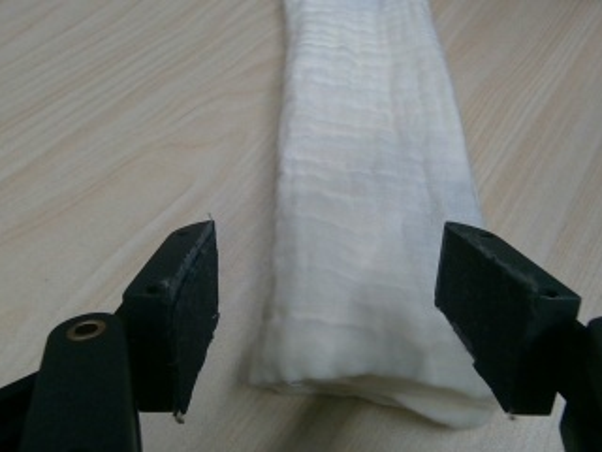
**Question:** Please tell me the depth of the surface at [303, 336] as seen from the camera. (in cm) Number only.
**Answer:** 13.3

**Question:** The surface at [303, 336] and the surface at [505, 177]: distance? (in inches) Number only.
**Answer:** 4.2

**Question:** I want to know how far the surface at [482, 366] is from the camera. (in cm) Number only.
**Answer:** 8.2

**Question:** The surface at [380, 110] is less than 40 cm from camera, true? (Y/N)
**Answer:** Y

